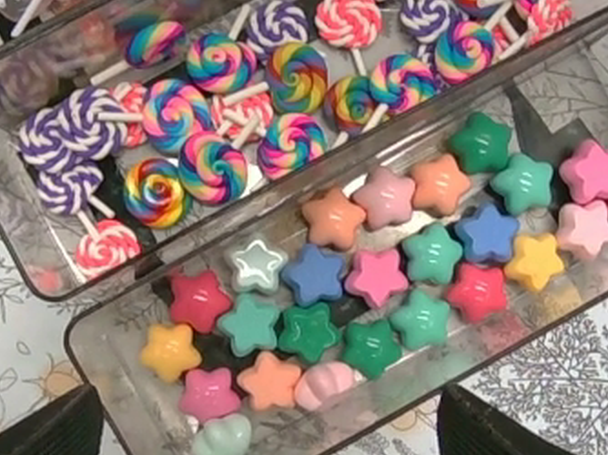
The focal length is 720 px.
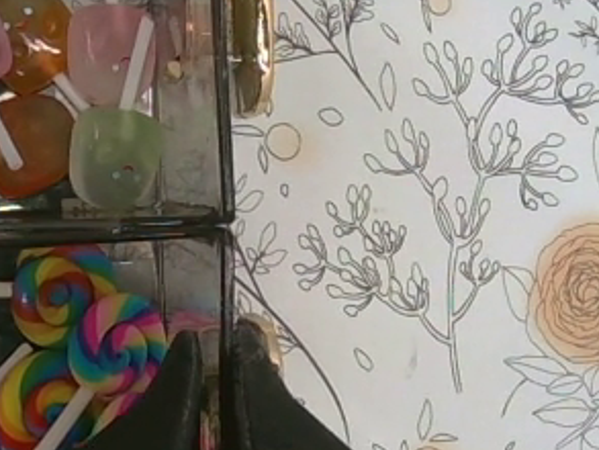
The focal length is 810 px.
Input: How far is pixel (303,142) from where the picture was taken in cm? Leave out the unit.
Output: 20.0
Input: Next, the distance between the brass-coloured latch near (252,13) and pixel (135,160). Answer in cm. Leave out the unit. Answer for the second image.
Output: 4.8
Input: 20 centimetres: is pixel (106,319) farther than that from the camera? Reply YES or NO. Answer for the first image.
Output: YES
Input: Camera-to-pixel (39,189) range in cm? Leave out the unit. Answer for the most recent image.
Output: 16.7
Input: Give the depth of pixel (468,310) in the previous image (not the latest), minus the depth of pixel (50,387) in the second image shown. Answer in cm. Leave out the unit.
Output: 10.9
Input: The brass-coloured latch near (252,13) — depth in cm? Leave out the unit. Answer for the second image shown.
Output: 13.3
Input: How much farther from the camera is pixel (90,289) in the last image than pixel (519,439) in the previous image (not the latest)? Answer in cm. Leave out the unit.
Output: 6.4
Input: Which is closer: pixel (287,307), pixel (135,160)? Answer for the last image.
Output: pixel (135,160)
